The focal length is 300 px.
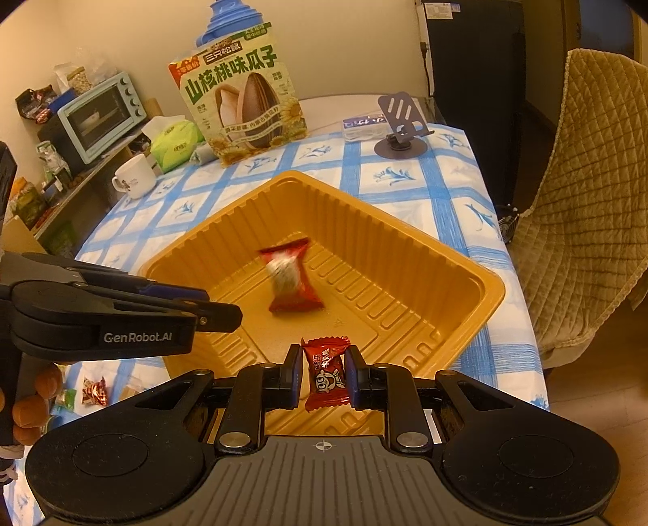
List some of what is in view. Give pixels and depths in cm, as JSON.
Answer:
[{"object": "small red milk candy", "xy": [326, 372], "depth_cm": 12.9}]

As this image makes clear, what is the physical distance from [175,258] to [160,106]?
4.407 feet

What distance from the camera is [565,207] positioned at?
54.9 centimetres

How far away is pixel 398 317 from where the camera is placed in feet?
0.835

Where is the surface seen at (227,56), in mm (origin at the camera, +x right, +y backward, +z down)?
(-164, -398, -384)

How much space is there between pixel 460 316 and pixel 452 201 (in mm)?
182

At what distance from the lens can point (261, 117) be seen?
0.500m

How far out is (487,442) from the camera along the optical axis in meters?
0.051

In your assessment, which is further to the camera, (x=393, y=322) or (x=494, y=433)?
(x=393, y=322)

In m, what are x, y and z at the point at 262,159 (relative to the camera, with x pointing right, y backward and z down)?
(-0.114, -0.535, -0.228)

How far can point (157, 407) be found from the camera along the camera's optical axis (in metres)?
0.071

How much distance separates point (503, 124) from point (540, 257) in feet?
1.357

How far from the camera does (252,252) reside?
1.121ft

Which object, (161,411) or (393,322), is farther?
(393,322)

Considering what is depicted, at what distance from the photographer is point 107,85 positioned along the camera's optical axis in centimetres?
88.2

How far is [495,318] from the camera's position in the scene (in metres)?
0.230

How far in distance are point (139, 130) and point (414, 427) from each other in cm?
153.2

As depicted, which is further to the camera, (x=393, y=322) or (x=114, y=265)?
(x=114, y=265)
